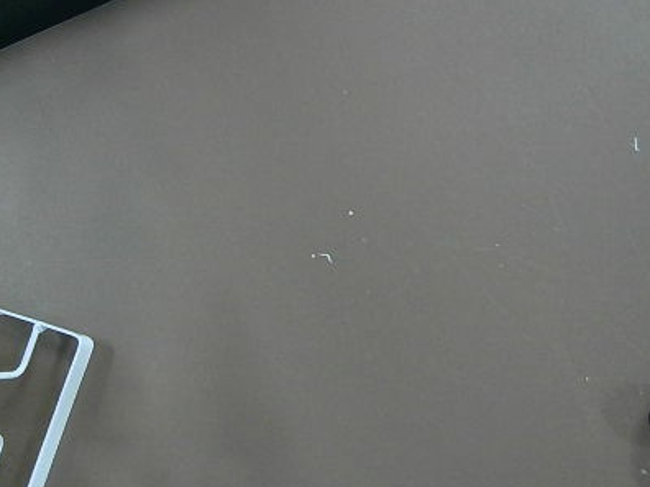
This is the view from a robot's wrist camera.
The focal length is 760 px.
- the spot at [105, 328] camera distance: 15.6 inches
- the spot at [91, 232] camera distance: 16.1 inches
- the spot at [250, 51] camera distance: 16.6 inches
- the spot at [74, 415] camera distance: 15.3 inches
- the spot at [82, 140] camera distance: 16.6 inches
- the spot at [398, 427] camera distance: 14.4 inches
